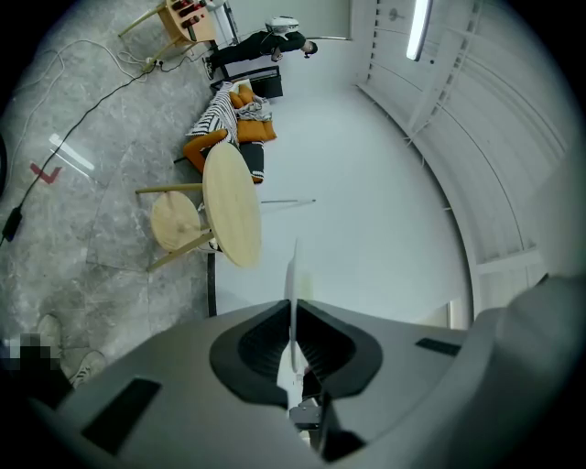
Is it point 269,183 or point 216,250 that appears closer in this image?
point 216,250

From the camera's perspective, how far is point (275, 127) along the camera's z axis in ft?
5.50

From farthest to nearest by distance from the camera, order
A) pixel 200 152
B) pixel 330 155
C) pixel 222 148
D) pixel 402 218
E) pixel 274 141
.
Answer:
pixel 274 141
pixel 330 155
pixel 402 218
pixel 200 152
pixel 222 148

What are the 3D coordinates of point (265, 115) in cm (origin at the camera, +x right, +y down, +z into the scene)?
(-34.4, -152.3, 141.6)

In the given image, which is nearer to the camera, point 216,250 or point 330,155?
point 216,250

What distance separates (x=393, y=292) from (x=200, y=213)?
6.196 feet

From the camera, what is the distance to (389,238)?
1.09m

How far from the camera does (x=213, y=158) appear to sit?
37.8cm

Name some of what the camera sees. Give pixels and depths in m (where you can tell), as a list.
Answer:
- plate (293, 276)
- table (230, 206): 0.485 m

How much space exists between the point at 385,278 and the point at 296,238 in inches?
33.29

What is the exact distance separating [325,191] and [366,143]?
96.8 centimetres

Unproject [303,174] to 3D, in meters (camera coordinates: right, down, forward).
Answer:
(0.110, -0.638, 1.374)

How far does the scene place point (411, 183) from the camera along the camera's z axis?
3.987 ft

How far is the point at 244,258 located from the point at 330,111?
2.47 metres

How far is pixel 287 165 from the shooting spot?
1.43m

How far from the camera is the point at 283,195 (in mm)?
1327

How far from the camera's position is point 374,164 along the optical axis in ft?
4.35

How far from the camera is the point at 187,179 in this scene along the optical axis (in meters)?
1.01
